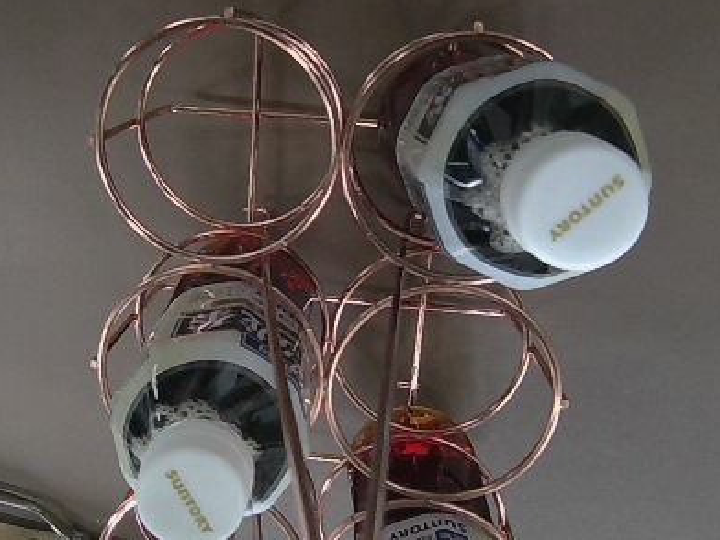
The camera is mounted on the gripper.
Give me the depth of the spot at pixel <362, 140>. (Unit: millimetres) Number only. 405
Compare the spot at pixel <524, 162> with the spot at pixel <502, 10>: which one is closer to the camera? spot at pixel <524, 162>
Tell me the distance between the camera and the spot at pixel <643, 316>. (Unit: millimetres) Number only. 420
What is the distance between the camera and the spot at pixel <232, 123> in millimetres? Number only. 408
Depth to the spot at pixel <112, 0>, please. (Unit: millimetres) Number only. 396
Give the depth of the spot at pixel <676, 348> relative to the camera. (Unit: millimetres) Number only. 423
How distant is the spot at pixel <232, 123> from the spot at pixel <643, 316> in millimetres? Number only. 217
